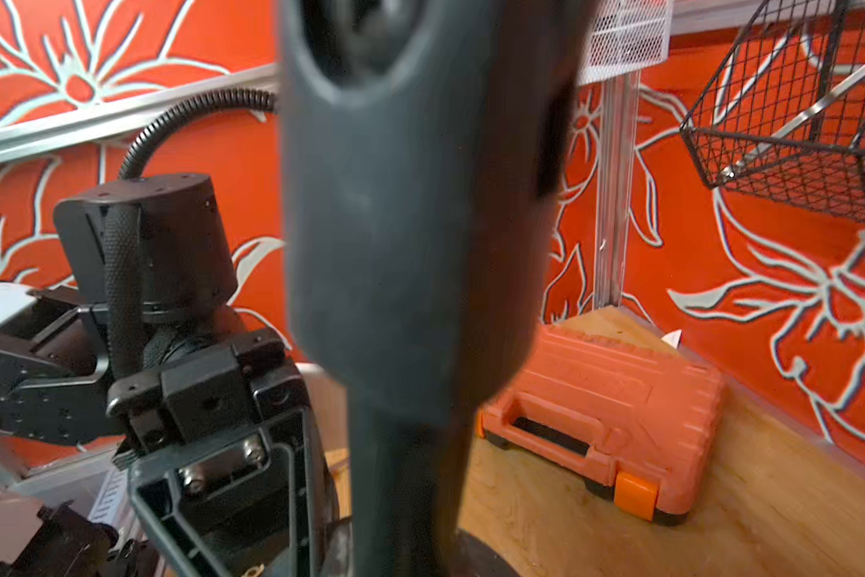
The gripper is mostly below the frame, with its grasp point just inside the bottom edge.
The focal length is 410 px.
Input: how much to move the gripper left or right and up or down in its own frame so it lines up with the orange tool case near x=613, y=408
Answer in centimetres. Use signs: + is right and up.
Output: 23.4, -19.9
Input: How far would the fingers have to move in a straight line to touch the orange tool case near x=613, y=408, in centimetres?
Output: 43.2
